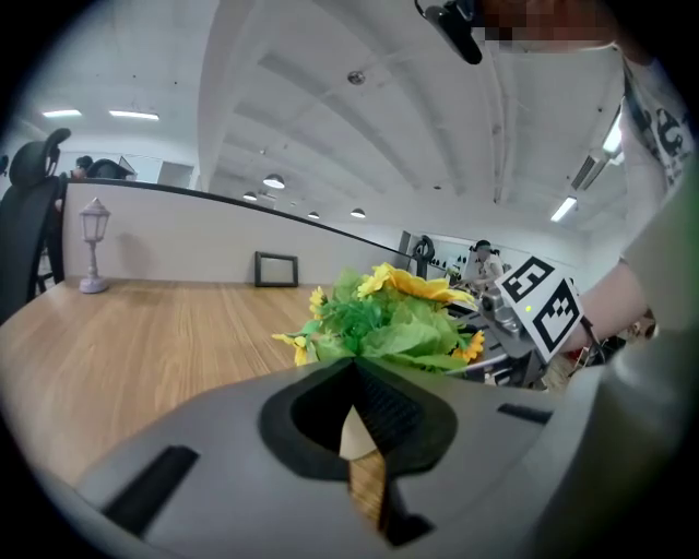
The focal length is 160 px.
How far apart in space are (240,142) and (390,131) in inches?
147.02

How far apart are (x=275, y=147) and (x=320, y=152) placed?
4.030 feet

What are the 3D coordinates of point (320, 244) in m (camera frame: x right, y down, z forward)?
(-0.124, -0.137, 0.662)

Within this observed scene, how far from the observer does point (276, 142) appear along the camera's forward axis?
330.1cm

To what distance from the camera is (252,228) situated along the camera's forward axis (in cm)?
46.1

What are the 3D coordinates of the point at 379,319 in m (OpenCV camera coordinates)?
(0.022, 0.032, 0.120)

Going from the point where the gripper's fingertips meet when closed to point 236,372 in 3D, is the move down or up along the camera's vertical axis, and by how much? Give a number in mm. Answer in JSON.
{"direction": "down", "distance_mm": 61}

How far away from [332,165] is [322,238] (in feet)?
16.32

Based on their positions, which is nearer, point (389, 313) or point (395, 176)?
point (389, 313)

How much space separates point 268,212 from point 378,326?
526 millimetres

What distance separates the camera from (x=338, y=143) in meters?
3.46

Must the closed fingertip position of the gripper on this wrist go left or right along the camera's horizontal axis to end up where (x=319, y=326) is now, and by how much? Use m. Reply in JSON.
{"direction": "left", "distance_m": 0.033}

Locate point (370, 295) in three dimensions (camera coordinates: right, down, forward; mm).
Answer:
(16, 14, 129)

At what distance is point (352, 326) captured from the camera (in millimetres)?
128

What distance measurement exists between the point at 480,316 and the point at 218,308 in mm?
452

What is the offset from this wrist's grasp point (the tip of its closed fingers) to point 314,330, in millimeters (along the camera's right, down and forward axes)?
(-37, -11, 17)

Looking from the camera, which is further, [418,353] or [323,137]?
[323,137]

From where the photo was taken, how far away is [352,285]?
0.14 m

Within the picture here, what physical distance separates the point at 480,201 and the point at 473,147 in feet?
7.01

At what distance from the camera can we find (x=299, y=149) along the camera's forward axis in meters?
3.63

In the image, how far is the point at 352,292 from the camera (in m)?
0.14

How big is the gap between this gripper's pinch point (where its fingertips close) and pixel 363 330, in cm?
2.0

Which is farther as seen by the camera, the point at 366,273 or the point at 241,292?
the point at 366,273

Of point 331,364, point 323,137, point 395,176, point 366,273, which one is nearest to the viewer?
point 331,364

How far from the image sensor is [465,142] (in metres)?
2.39

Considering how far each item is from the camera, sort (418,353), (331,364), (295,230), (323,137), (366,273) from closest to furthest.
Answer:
(331,364)
(418,353)
(295,230)
(366,273)
(323,137)

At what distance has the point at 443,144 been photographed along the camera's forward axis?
271.6 cm
